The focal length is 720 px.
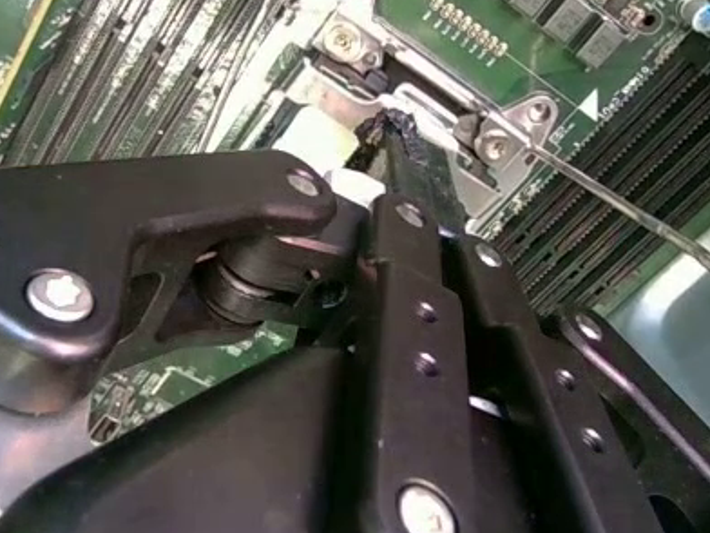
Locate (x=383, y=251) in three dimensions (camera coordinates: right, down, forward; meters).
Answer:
(0.004, -0.002, 0.109)

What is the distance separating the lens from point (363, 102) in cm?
16.8

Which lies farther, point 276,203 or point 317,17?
point 317,17

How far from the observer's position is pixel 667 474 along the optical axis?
0.106 meters

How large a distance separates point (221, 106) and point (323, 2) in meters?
0.036

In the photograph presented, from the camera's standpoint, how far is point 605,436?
0.091 meters

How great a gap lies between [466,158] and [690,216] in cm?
6.6

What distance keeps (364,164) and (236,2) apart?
0.048 meters

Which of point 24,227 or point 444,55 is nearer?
point 24,227

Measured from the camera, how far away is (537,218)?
196 mm

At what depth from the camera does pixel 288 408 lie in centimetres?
8.2

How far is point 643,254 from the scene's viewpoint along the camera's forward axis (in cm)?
20.3

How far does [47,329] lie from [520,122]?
0.456ft

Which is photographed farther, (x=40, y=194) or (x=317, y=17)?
(x=317, y=17)

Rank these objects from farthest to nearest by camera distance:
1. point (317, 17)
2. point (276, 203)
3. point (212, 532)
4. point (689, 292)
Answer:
point (689, 292) → point (317, 17) → point (276, 203) → point (212, 532)

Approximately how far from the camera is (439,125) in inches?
6.80

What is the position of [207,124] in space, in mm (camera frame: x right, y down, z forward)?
(-37, -36, 179)

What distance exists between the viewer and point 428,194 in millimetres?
141

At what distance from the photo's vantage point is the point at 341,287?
0.119m

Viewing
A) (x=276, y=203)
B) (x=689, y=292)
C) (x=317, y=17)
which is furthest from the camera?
(x=689, y=292)

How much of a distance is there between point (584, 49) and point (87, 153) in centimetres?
12.5

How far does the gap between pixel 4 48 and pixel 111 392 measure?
11.5cm

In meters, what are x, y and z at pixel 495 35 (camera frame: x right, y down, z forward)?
(0.033, -0.055, 0.168)
